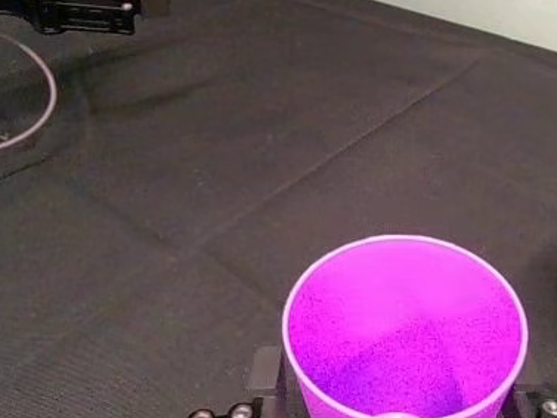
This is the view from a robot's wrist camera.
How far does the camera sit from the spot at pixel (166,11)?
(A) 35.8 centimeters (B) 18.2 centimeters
A
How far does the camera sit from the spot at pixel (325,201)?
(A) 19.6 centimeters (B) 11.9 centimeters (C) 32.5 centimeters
C
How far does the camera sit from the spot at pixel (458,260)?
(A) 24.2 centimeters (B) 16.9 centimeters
B
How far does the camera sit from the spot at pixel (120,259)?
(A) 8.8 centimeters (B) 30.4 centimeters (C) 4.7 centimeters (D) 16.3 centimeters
B
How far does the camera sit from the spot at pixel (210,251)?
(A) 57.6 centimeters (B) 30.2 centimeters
B
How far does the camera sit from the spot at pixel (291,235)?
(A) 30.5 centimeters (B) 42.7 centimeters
A
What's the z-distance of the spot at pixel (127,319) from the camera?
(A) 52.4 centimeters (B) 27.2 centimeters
B
